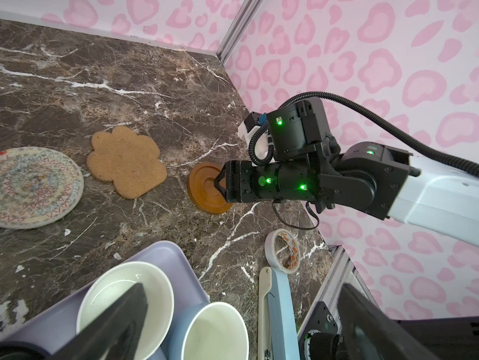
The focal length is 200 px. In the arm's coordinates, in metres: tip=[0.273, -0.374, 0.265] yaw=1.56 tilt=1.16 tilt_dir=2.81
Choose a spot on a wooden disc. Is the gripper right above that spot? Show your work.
Wooden disc: at (207, 198)
Spot straight below the gripper: (125, 315)
Offset right in the picture ≈ 0.093 m
Offset up in the picture ≈ 0.186 m
Picture right, in the arm's axes = (cos(yaw), sin(yaw)) = (cos(1.56), sin(1.56)) = (0.011, 1.000)
Picture up, in the arm's axes = (-sin(yaw), cos(yaw)) = (-1.000, 0.011)
Move = offset right × picture right + offset up × picture up = 0.093 × (0.011, 1.000) + 0.186 × (-1.000, 0.011) = (-0.185, 0.095) m
New position = tip + move = (0.273, -0.374) + (-0.185, 0.095) = (0.088, -0.279) m
Distance to move = √((-0.185)² + 0.095²) = 0.208 m
Lined up (within 0.02 m)? 0.208 ≥ 0.02, so no
